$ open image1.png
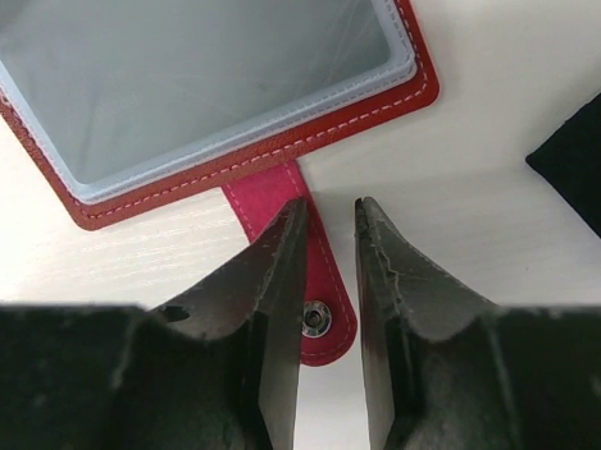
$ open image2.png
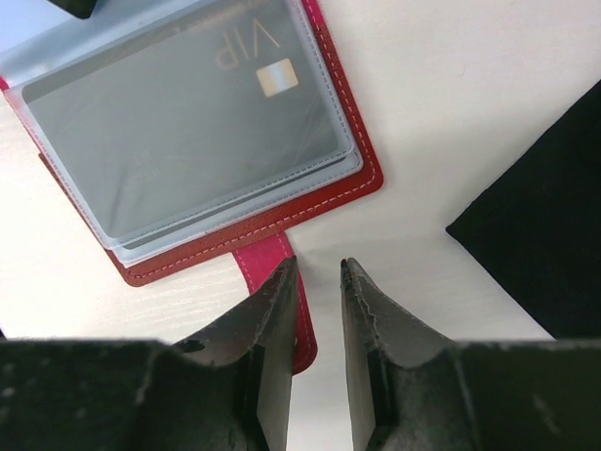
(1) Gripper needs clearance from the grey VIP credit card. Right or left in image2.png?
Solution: right
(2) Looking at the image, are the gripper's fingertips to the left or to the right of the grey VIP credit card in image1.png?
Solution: right
